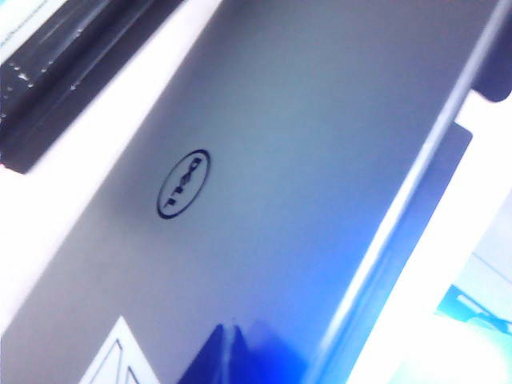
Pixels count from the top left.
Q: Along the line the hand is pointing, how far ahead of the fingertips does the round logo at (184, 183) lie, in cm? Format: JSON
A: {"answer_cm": 9}
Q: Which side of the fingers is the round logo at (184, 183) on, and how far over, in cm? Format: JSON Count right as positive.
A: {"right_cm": -3}
